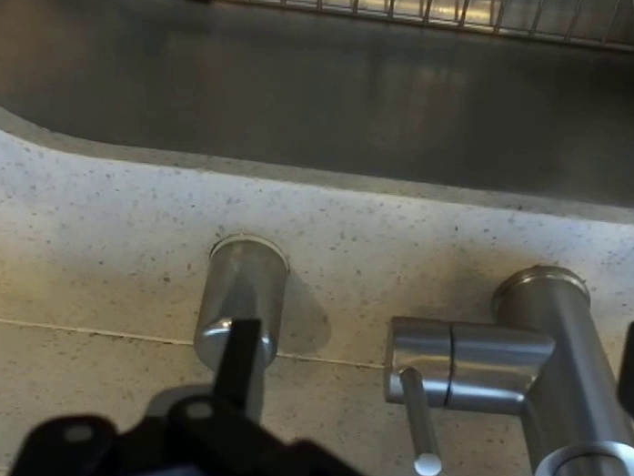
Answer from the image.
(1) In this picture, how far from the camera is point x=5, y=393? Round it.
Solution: about 38 centimetres
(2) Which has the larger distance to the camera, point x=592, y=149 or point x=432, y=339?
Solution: point x=592, y=149
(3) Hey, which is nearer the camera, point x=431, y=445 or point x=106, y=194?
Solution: point x=431, y=445
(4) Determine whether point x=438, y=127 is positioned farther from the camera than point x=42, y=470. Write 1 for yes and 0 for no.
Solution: 1
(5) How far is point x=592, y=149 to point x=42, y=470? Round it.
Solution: about 39 centimetres
